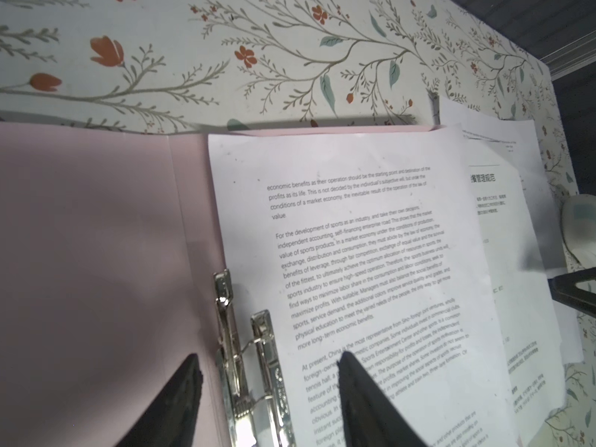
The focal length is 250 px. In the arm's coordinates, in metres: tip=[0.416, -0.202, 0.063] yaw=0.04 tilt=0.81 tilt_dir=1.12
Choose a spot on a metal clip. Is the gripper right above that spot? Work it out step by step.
Metal clip: at (232, 340)
Going straight down, the gripper lands at: (232, 347)
Gap right in the picture ≈ 0.000 m
Gap up in the picture ≈ 0.003 m
Picture right, in the arm's axes = (cos(yaw), sin(yaw)) = (cos(0.04), sin(0.04)) = (0.999, 0.040)
Picture up, in the arm's axes = (-sin(yaw), cos(yaw)) = (-0.040, 0.999)
Move = gap right × picture right + gap up × picture up = 0.000 × (0.999, 0.040) + 0.003 × (-0.040, 0.999) = (0.000, 0.003) m
Target = tip + move = (0.416, -0.202) + (0.000, 0.003) = (0.416, -0.199) m
Distance to move = √(0.000² + 0.003²) = 0.003 m
Lined up (within 0.02 m)? 0.003 < 0.02, so yes
